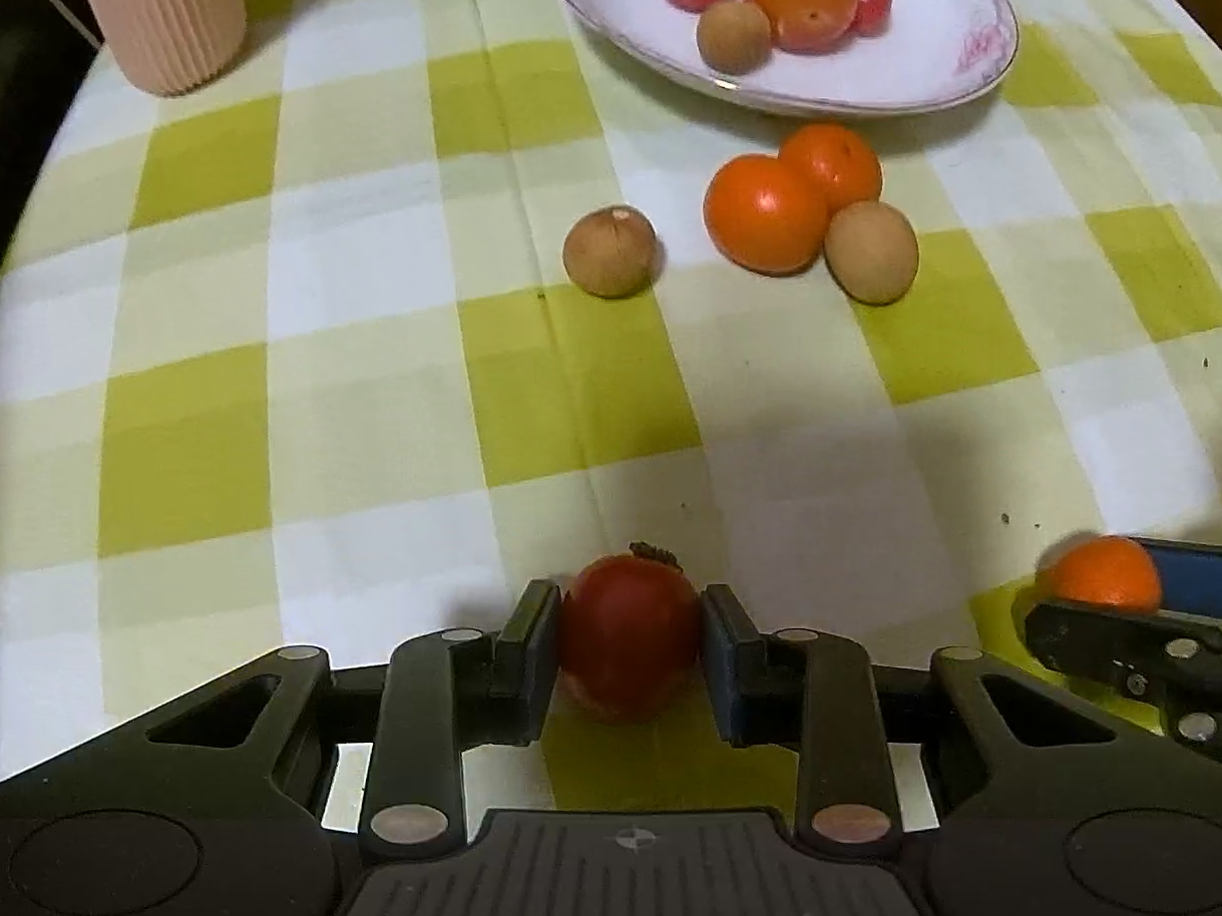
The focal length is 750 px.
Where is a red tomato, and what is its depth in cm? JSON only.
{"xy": [634, 618], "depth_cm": 13.6}
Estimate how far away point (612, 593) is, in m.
0.14
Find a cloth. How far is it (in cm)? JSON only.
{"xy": [294, 383], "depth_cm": 18.6}
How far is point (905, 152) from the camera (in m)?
0.24
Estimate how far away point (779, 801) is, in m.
0.15
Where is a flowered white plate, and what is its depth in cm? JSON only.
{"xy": [945, 48], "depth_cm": 24.6}
